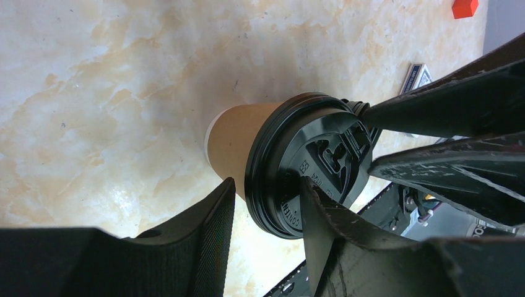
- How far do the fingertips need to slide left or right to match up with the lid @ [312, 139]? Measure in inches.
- 1 in right
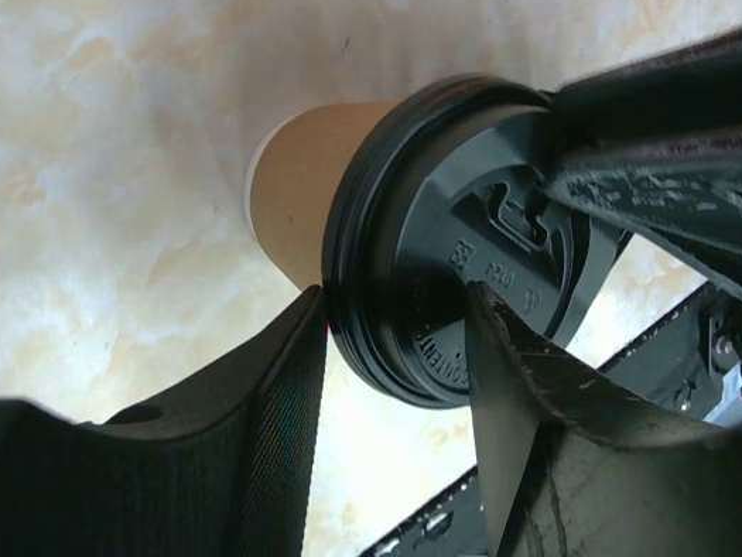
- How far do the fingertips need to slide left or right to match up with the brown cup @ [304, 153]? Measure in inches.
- 1 in left
